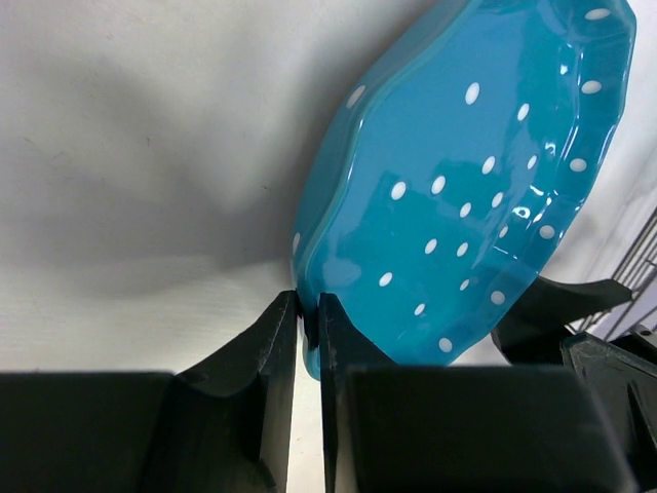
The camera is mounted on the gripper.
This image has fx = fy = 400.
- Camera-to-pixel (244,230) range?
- 14.5 centimeters
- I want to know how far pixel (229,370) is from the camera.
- 7.7 centimeters
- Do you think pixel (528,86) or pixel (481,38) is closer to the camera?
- pixel (481,38)
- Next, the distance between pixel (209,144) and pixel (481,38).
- 10.0 centimeters
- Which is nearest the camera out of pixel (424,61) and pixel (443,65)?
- pixel (424,61)
